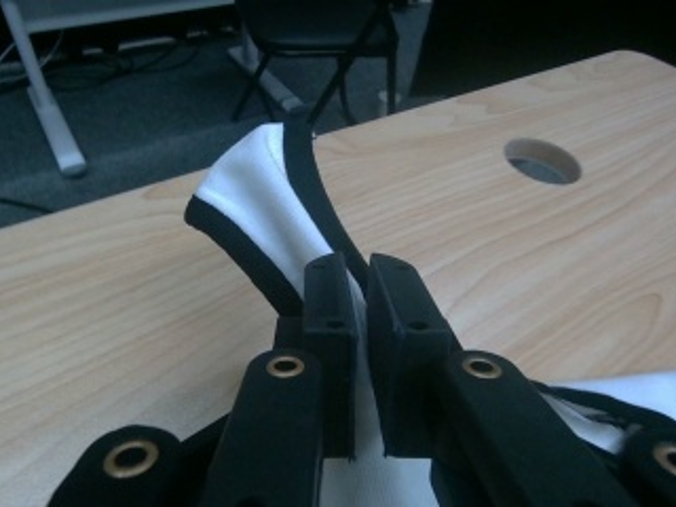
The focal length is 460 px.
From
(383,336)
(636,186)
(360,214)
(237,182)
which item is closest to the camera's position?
(383,336)

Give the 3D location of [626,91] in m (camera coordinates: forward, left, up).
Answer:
(0.395, -0.240, 0.135)

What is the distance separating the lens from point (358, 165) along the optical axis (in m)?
0.277

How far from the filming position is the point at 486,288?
0.224 metres

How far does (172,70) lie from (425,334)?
1.894 m

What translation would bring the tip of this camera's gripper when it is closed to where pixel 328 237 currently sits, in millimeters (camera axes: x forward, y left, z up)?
(1, 6, 11)

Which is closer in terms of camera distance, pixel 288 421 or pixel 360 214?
pixel 288 421

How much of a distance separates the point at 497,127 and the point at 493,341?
0.183 meters

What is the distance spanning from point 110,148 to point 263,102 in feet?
1.801

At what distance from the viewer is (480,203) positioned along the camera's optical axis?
10.50 inches

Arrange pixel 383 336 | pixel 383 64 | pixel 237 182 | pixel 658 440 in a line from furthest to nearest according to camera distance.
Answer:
pixel 383 64 → pixel 237 182 → pixel 383 336 → pixel 658 440

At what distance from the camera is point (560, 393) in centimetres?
18.5

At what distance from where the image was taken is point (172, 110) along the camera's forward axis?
4.995 ft

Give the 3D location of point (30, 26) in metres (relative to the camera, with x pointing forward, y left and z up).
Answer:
(1.286, 0.910, 0.673)

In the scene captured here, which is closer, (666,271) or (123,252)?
(123,252)

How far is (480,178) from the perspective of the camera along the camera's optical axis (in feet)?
0.930

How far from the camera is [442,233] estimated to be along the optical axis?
0.246m

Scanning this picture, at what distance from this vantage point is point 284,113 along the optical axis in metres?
1.551

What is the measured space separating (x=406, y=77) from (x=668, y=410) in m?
1.448

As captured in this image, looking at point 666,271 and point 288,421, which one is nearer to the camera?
point 288,421

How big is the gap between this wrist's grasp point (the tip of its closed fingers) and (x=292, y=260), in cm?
1.6

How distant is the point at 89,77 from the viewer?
63.42 inches

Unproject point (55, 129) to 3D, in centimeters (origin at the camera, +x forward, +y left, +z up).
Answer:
(132.5, 85.5, 37.5)

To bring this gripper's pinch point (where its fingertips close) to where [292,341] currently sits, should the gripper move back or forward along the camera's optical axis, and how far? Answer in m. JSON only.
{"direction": "back", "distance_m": 0.027}

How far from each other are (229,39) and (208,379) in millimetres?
2065

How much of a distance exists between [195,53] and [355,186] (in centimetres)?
183.7

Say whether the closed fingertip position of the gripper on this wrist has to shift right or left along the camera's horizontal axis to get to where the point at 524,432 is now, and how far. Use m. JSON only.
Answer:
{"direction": "right", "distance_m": 0.018}
